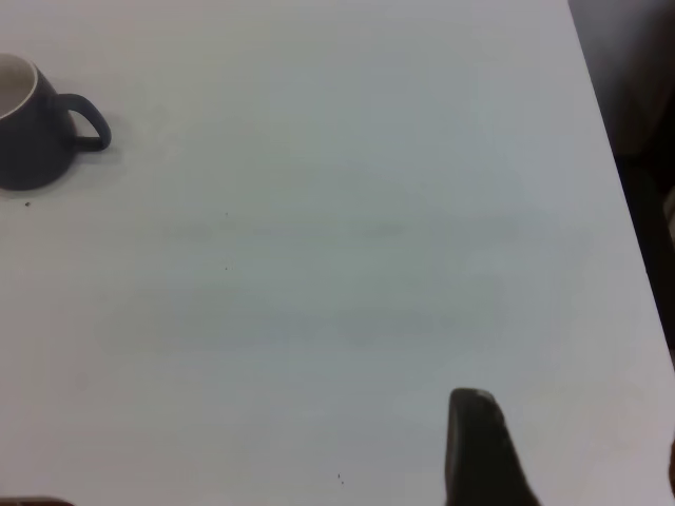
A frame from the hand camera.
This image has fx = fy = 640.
the spot at (146, 373) camera depth: 47.9 centimetres
camera depth of the grey cup at (33, 121): 49.3 centimetres
estimated 3D distance, the spot at (478, 480) to the grey cup at (33, 121): 49.0 centimetres
the spot at (478, 480) depth estimate: 9.3 centimetres
depth of the spot at (311, 237): 53.5 centimetres
